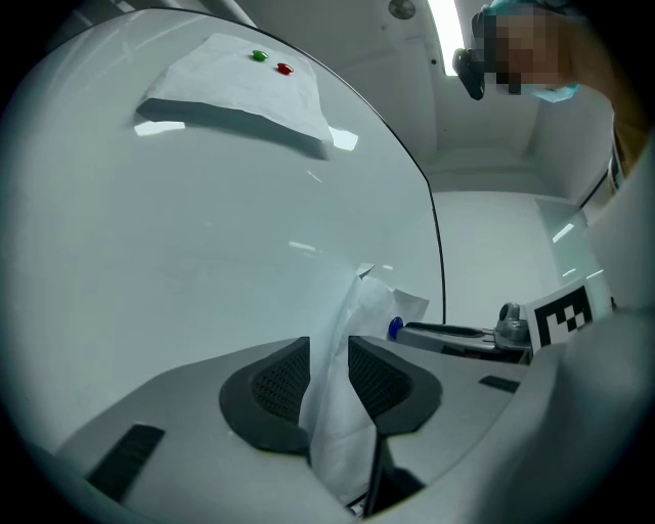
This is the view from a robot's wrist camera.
Which of point (457, 261) or point (336, 360) is the shorter distance from the camera?
point (336, 360)

How far is point (340, 303) from where the picture was taken in cm?
13.5

Is point (349, 331) less than 20 centimetres from the camera? Answer yes or no.
yes

Between point (449, 279) and point (394, 214), which is nearer the lens?
point (394, 214)

depth of point (393, 273)
In cm, please.
20.3

Give the 3D distance separating point (336, 360) and point (394, 214). In cm, please.
23.0

What is the distance between point (340, 303) and point (349, 331), measured point to point in cm?
2.6

